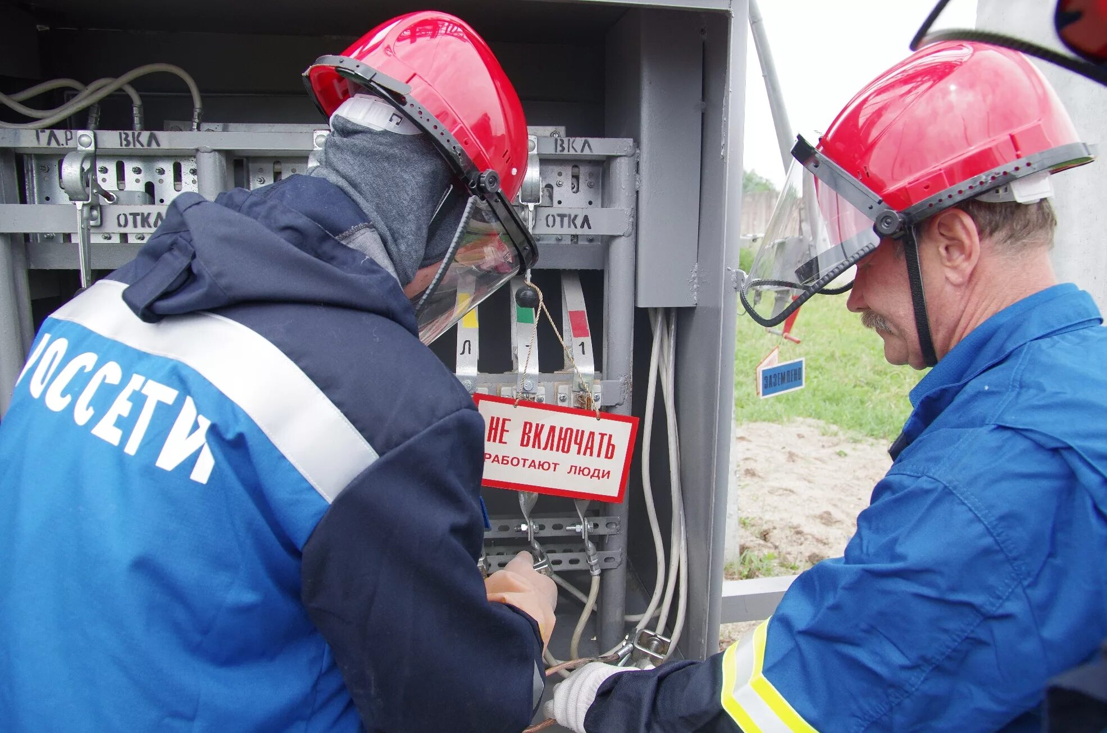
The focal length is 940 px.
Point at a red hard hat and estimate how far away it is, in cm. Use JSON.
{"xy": [910, 170], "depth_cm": 88.1}
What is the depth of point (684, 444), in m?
1.370
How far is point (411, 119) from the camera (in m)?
0.927
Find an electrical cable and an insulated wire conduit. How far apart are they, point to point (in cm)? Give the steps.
Electrical cable: at (674, 486), depth ≈ 134.8 cm
Insulated wire conduit: at (677, 528), depth ≈ 135.0 cm
Difference in the image plane ≈ 6.1 cm
Depth difference = 135.0 − 134.8 = 0.2 cm
Distance = √(difference in the image plane² + depth difference²) = √(6.1² + 0.2²) = 6.1 cm
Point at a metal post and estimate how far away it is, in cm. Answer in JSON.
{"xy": [616, 371], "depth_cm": 126.2}
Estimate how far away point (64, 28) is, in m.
1.379
